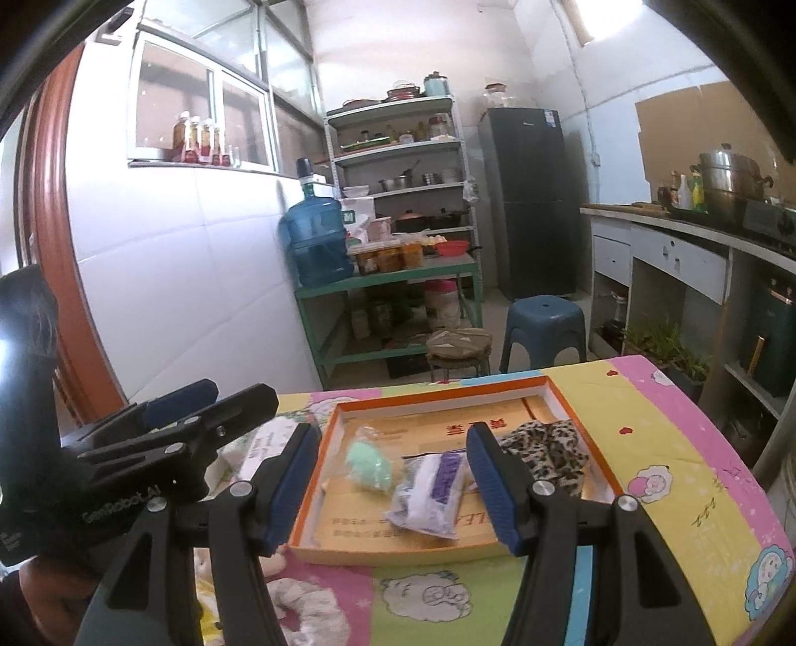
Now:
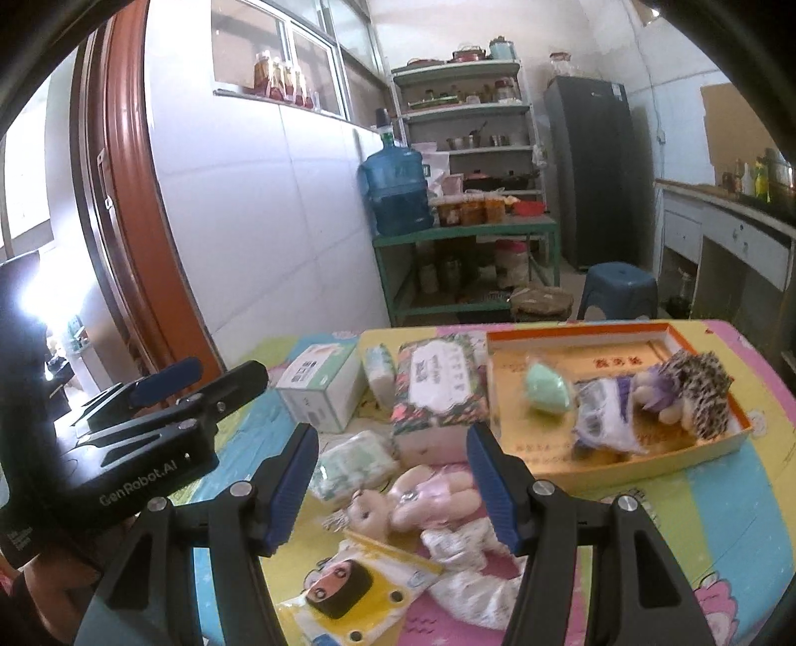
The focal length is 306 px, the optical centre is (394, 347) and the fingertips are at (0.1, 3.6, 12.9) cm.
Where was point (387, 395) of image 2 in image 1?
[235, 468]
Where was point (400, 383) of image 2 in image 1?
[241, 457]
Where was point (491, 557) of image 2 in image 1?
[287, 611]
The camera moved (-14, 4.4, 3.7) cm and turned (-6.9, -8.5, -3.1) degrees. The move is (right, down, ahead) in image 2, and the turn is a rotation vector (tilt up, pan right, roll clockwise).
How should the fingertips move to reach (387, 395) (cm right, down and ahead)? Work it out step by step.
In image 1: (235, 468)
Lens distortion: too large to triangulate
Depth ≈ 32.9 cm
Right of the camera = (x − centre x) × depth ÷ focal length = (387 − 394) × 32.9 ÷ 306 = -0.8 cm
Down from the camera = (y − centre y) × depth ÷ focal length = (395 − 347) × 32.9 ÷ 306 = 5.2 cm
From the fingertips = (right, down, depth) − fingertips = (-0.8, 5.2, 32.9) − (0.1, 3.6, 12.9) = (-0.9, 1.6, 20.0) cm
Between the fingers? no
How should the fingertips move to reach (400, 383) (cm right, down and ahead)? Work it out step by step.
In image 1: (241, 457)
Lens distortion: too large to triangulate
Depth ≈ 30.2 cm
Right of the camera = (x − centre x) × depth ÷ focal length = (400 − 394) × 30.2 ÷ 306 = 0.6 cm
Down from the camera = (y − centre y) × depth ÷ focal length = (383 − 347) × 30.2 ÷ 306 = 3.6 cm
From the fingertips = (right, down, depth) − fingertips = (0.6, 3.6, 30.2) − (0.1, 3.6, 12.9) = (0.5, 0.0, 17.3) cm
Between the fingers? no
